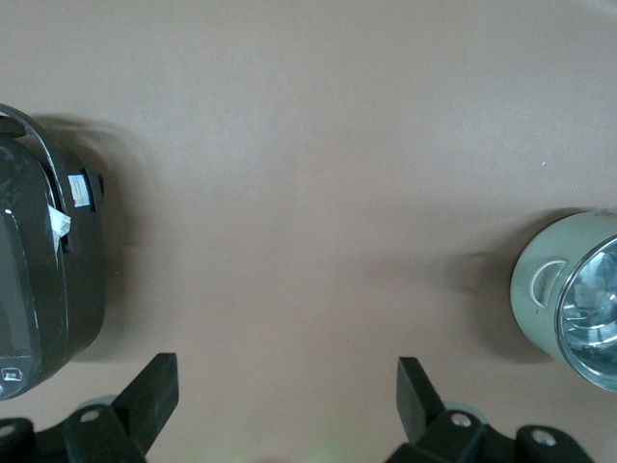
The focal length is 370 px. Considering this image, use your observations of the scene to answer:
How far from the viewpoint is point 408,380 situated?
0.14 metres

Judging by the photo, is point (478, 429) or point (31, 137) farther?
point (31, 137)

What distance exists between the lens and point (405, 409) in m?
0.14

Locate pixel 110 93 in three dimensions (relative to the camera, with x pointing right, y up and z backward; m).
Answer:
(-0.313, 0.222, -0.576)

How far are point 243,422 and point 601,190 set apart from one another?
726mm

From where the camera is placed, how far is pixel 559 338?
1.640 ft

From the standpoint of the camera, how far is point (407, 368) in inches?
5.78

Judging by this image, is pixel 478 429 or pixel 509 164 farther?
pixel 509 164

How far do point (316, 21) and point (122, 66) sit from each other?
0.998 ft

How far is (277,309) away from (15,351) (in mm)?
356

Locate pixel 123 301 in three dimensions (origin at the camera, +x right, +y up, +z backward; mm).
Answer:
(-322, -113, -637)

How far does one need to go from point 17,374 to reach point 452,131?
2.282ft

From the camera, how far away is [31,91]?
0.58 m

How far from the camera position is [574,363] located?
50.2 cm

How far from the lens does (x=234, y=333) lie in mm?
644

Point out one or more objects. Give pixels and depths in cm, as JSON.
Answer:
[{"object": "big black rice cooker", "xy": [43, 280], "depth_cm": 46.1}]

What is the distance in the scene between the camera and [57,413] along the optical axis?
675 millimetres

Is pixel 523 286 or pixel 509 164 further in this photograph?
pixel 509 164
